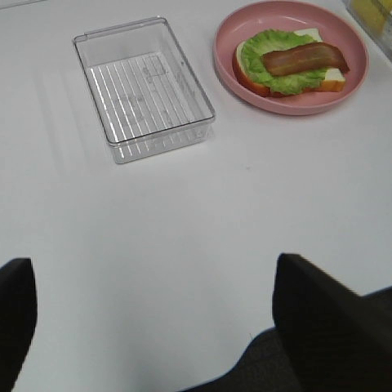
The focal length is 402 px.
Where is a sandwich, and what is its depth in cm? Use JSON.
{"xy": [290, 63], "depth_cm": 53.6}
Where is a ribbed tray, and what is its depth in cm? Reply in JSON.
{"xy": [143, 90], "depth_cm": 55.6}
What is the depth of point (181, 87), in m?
0.555
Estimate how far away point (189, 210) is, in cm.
45.9
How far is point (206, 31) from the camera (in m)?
0.620
